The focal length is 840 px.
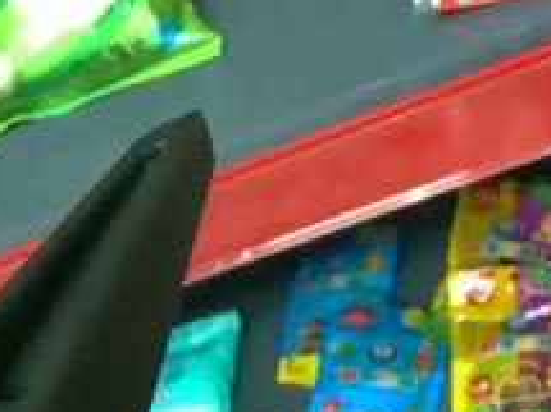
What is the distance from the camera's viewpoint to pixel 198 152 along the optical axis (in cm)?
12.9

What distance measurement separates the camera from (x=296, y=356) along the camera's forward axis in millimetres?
767

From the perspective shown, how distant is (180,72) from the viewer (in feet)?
1.294

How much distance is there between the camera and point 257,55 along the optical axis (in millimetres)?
371

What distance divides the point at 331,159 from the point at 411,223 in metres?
0.487

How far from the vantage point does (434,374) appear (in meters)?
0.691

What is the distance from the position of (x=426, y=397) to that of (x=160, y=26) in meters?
0.414

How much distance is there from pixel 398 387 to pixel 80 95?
39.1 centimetres

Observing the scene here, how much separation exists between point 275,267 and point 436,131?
549 millimetres

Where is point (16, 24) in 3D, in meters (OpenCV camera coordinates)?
(-0.108, -0.079, 0.400)

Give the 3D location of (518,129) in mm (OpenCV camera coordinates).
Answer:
(88, -28, 300)

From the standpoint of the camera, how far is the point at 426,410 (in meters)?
0.678

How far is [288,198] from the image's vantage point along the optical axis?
0.338m

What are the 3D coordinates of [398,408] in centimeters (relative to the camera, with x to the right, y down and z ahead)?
(10.0, 16.5, 68.9)

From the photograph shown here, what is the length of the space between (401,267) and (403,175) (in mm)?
465

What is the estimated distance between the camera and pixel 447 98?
11.85 inches

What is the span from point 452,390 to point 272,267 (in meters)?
0.244

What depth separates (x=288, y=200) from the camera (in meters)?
0.338
